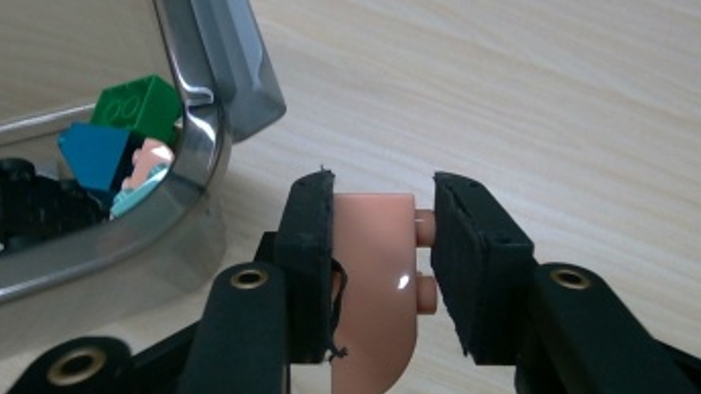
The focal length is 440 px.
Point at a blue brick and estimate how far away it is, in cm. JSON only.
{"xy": [98, 155], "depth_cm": 20.7}
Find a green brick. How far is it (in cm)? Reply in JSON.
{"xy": [135, 108], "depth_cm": 22.2}
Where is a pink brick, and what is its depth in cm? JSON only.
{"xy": [378, 295], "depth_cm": 9.6}
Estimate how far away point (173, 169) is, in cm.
10.7
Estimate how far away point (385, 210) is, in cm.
10.3
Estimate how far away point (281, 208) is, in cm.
24.1
